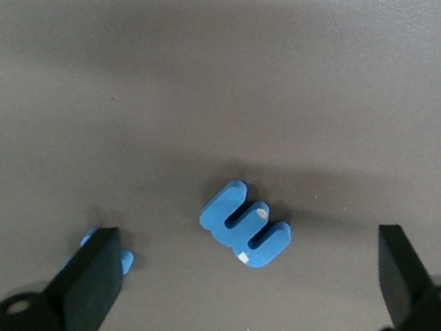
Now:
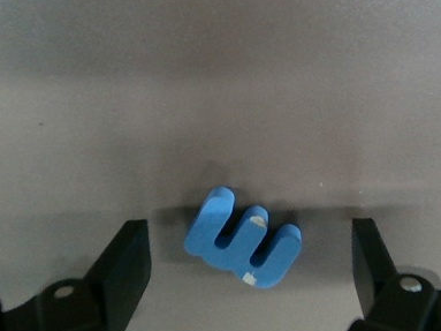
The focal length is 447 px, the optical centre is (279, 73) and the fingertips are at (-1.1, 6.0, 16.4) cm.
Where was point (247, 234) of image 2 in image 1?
[251, 221]
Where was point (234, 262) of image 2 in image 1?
[235, 241]
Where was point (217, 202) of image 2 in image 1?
[234, 191]
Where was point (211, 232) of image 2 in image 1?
[223, 213]
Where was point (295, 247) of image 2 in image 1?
[285, 240]
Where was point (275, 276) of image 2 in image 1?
[265, 259]
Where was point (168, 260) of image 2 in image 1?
[183, 227]
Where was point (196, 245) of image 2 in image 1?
[209, 221]
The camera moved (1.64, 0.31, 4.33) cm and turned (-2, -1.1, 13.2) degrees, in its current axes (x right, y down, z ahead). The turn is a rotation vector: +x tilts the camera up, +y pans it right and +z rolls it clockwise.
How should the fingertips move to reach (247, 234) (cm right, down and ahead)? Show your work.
In image 1: (251, 221)
Lens distortion: small
Corrected for the turn = (251, 221) rotated by (2, 1.1, -13.2) degrees = (292, 205)
Parallax in x = 292 - 247 = 45 px
Pixels from centre = 292 - 279 = 13 px
Depth = (focal length × move right - pixels from centre × move ahead) / parallax = (447 × 1.64 - 13 × 4.33) / 45 = (733.08 - 56.29) / 45 = 676.79 / 45 = 15.0 cm
Right of the camera = (x - centre x) × depth / focal length = (247 - 279) × 15.0 / 447 = -1.1 cm
Down from the camera = (y - centre y) × depth / focal length = (234 - 73) × 15.0 / 447 = 5.4 cm
From the fingertips = (right, down, depth) - fingertips = (-1.1, 5.4, 15.0) - (-1.1, 6.0, 16.4) = (0.0, -0.6, -1.4) cm
Would the fingertips close on that exact spot? yes
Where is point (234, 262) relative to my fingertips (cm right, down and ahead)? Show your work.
In image 1: (235, 241)
Lens distortion: small
Corrected for the turn = (235, 241) rotated by (2, 1.1, -13.2) degrees = (281, 228)
Parallax in x = 281 - 234 = 47 px
Pixels from centre = 281 - 279 = 2 px
Depth = (focal length × move right - pixels from centre × move ahead) / parallax = (447 × 1.64 - 2 × 4.33) / 47 = (733.08 - 8.66) / 47 = 724.42 / 47 = 15.4 cm
Right of the camera = (x - centre x) × depth / focal length = (234 - 279) × 15.4 / 447 = -1.6 cm
Down from the camera = (y - centre y) × depth / focal length = (262 - 73) × 15.4 / 447 = 6.5 cm
From the fingertips = (right, down, depth) - fingertips = (-1.6, 6.5, 15.4) - (-1.1, 6.0, 16.4) = (-0.5, 0.5, -1.0) cm
Would the fingertips close on that exact spot? yes
